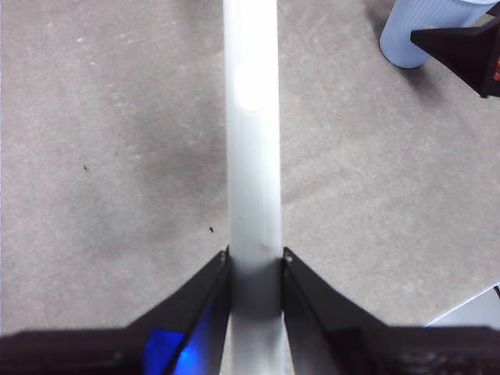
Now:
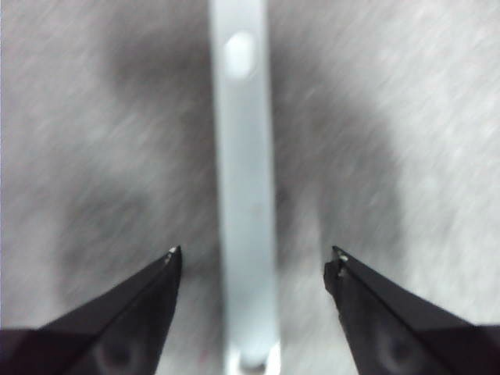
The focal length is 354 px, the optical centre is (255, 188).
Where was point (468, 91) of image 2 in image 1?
[332, 84]
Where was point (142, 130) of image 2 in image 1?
[204, 137]
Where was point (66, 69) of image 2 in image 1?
[167, 123]
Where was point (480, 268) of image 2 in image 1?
[360, 152]
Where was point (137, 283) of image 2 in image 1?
on the gripper
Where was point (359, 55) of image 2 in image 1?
[282, 84]
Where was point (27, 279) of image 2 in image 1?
[179, 205]
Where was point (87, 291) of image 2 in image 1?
[204, 203]
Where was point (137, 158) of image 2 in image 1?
[206, 149]
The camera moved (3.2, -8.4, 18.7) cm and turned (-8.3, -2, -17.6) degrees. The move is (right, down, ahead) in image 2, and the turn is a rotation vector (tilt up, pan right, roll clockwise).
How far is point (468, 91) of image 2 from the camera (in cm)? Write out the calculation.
Match in image 1: (332, 84)
Lens distortion: small
Without the rotation = (332, 84) rotated by (8.3, 2, 17.6) degrees = (387, 57)
Parallax in x = 387 - 468 = -81 px
Pixels from centre = 387 - 255 = 132 px
Depth = (focal length * move right - pixels from centre * move ahead) / parallax = (354 * 3.2 - 132 * 18.7) / (-81) = (1132.8 - 2468.4) / (-81) = -1335.6 / (-81) = 16.5 cm
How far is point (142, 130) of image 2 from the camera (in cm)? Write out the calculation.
Match in image 1: (204, 137)
Lens distortion: small
Without the rotation = (204, 137) rotated by (8.3, 2, 17.6) degrees = (241, 72)
Parallax in x = 241 - 142 = 99 px
Pixels from centre = 241 - 255 = -14 px
Depth = (focal length * move right - pixels from centre * move ahead) / parallax = (354 * 3.2 - (-14) * 18.7) / 99 = (1132.8 - (-261.8)) / 99 = 1394.6 / 99 = 14.1 cm
